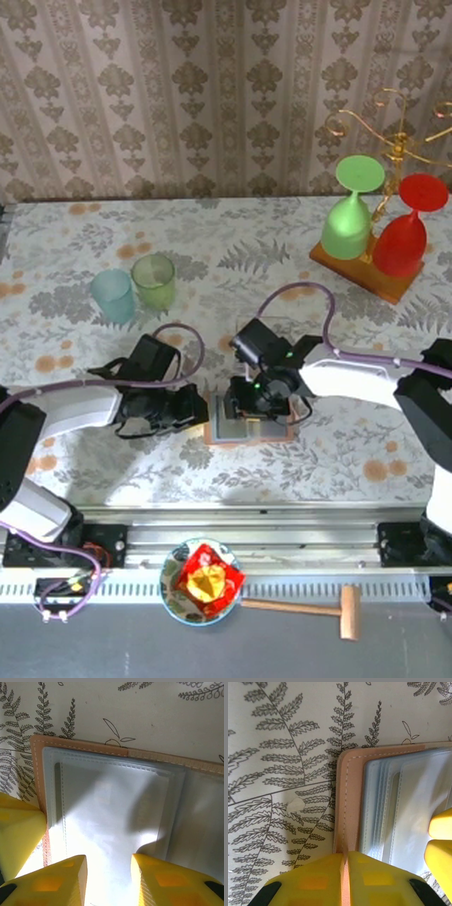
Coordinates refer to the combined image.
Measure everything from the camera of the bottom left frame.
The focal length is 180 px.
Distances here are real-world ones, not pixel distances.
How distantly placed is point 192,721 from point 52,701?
2.74 inches

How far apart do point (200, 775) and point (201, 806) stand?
0.015 m

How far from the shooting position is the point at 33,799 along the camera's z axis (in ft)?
0.417

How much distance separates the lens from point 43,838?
0.446 feet

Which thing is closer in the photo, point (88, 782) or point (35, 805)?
point (88, 782)

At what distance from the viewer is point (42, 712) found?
99 mm

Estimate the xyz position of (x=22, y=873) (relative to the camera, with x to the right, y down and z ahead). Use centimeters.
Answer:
(-8.4, 7.5, 16.7)

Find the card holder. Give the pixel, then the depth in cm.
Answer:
[111, 807], 9.6 cm

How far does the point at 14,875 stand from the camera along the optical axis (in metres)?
0.099

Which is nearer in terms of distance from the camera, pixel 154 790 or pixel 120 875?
pixel 154 790

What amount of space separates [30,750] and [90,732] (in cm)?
4.6

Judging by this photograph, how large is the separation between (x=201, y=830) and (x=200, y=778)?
0.025 meters

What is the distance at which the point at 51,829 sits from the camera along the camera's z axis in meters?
0.122

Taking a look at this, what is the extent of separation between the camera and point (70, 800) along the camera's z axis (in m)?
0.106

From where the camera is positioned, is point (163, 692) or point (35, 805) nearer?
point (163, 692)

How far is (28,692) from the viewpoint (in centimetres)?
9.8

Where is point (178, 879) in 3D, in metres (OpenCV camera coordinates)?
(0.025, 0.032, 0.068)

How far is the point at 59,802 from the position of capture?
0.364 ft
